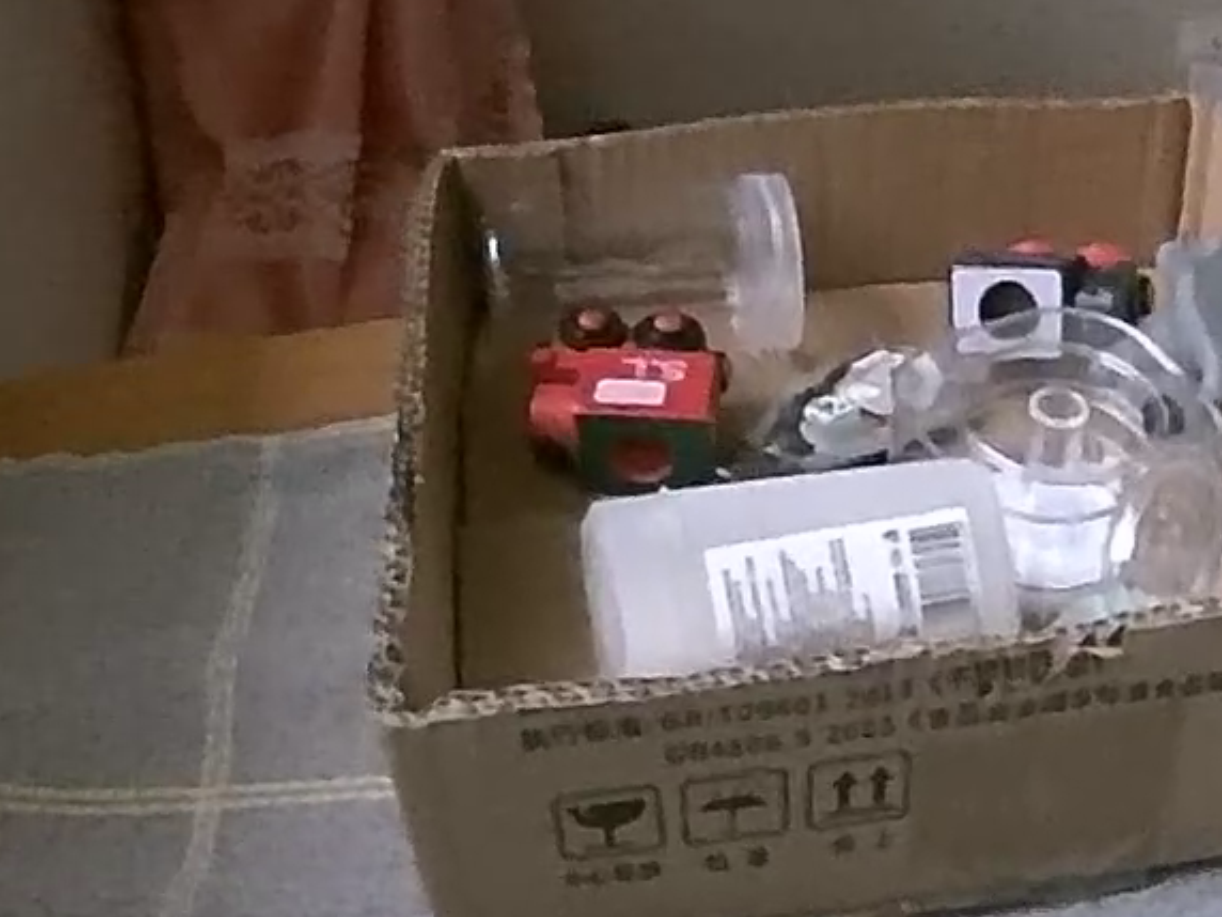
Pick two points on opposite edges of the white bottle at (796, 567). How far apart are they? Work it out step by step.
Real size ≈ 8.5 cm
Opposite edges: (586, 593), (1008, 542)
Apparent size = √((1008 - 586)² + (593 - 542)²) = 425 px
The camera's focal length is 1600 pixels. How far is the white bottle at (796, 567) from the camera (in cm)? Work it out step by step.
Depth = focal length · real size / apparent size = 1600 · 8.5 / 425 = 32.0 cm
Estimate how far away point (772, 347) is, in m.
0.450
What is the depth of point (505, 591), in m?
0.395
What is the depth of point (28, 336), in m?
0.790
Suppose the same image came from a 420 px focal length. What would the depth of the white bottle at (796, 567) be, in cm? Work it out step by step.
Depth = focal length · real size / apparent size = 420 · 8.5 / 425 = 8.4 cm
